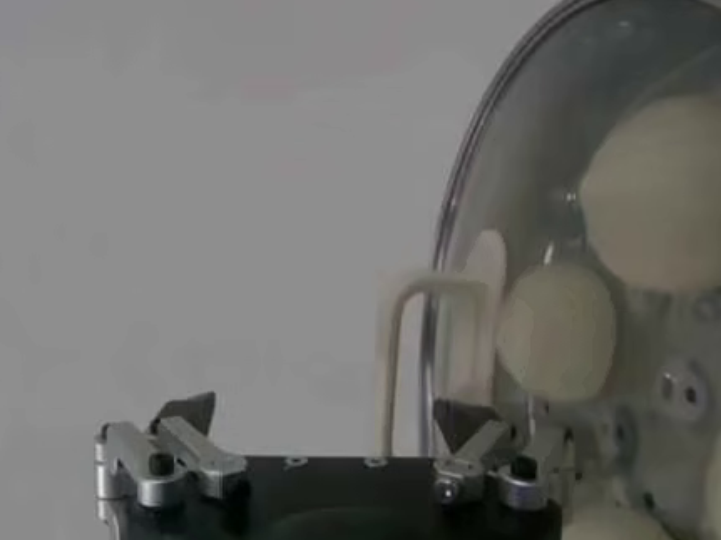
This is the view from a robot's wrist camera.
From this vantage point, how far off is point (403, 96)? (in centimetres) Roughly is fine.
Its depth is about 49 centimetres.
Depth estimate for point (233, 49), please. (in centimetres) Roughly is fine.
Estimated at 45 centimetres.
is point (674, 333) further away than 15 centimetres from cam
yes
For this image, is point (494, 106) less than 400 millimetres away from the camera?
yes
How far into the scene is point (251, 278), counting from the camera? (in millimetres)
Around 499 millimetres.
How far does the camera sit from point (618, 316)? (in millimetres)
Roughly 280 millimetres.
